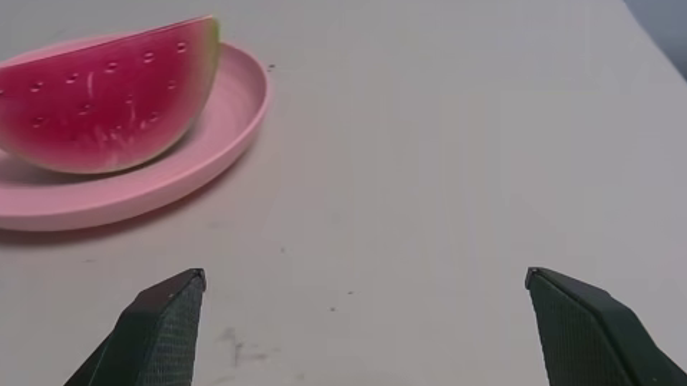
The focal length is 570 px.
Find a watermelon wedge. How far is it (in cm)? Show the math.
Pixel: (102, 108)
Endpoints: (77, 50), (106, 172)
Apparent span = √((106 - 77)² + (172 - 50)²) = 125 px
Real span ≈ 6.0 cm
Depth = focal length · real span / apparent span = 570 · 6.0 / 125 = 27.4 cm
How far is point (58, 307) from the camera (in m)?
0.23
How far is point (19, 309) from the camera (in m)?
0.23
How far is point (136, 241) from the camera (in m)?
0.26
